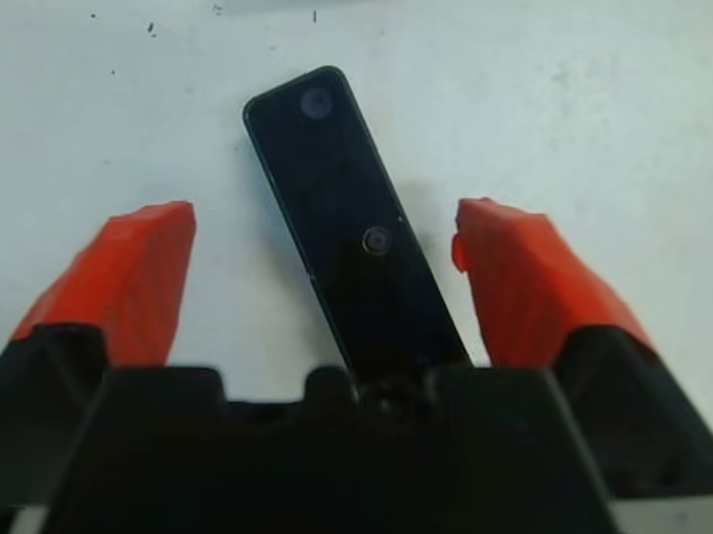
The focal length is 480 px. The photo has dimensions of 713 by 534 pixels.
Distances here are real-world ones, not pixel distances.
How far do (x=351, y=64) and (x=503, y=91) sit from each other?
0.136ft

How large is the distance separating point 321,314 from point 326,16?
8.3 centimetres

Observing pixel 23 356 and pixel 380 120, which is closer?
pixel 23 356

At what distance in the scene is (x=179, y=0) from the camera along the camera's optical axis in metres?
0.13

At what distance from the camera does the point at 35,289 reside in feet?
0.43

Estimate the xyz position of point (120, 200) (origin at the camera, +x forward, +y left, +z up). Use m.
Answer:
(0.132, 0.068, 0.019)

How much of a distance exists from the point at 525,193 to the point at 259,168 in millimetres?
73

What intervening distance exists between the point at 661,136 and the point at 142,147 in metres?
0.14

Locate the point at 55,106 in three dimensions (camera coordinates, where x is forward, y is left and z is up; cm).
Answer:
(13.1, 8.7, 4.7)

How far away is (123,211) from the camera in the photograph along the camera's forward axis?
0.432 feet

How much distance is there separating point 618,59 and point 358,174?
0.08 metres

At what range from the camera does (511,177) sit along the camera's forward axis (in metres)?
0.13

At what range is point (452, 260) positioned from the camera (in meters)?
0.13

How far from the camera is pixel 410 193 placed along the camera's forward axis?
5.16 inches

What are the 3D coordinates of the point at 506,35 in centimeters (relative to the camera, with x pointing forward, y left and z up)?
(13.0, -4.0, 6.2)

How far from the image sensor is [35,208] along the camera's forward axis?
0.431 feet

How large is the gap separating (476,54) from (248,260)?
0.275 ft

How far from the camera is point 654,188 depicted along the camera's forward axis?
0.13 m

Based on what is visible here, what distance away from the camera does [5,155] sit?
13.1 cm

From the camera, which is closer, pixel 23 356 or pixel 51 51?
pixel 23 356
